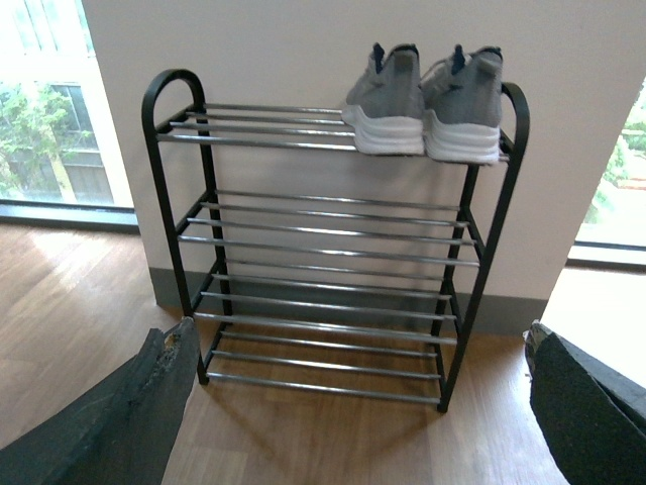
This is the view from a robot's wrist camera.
* **estimated 3D distance, the point at (615,229) to the point at (27,309):** 1632 millimeters
* **the point at (71,350)–the point at (74,135) distance:** 694 millimeters
* **depth of the point at (581,164):** 665 millimeters
